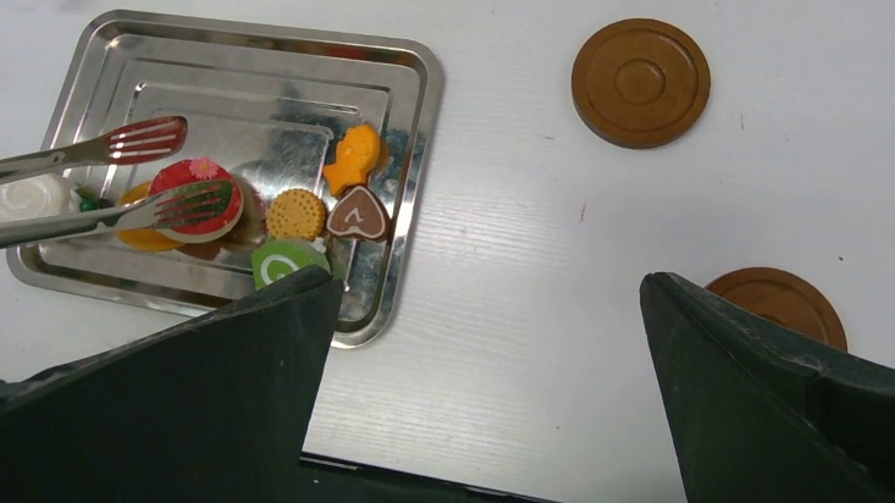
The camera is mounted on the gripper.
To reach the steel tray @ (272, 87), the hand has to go left.
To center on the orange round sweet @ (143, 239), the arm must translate left.
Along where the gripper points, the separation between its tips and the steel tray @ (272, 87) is 29.6 cm.
